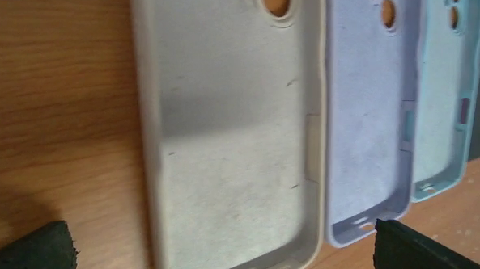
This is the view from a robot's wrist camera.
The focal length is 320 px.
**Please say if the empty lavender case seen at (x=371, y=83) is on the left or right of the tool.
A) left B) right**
B

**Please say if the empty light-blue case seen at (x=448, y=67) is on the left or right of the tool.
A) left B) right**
B

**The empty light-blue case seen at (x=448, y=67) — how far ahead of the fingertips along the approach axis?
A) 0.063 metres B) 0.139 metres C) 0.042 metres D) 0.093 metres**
B

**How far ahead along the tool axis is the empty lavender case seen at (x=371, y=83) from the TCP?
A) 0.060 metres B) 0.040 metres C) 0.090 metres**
C

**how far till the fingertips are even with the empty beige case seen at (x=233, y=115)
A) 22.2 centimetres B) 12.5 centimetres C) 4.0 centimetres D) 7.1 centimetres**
C

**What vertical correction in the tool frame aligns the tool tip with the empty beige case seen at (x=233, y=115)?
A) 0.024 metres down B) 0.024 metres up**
B

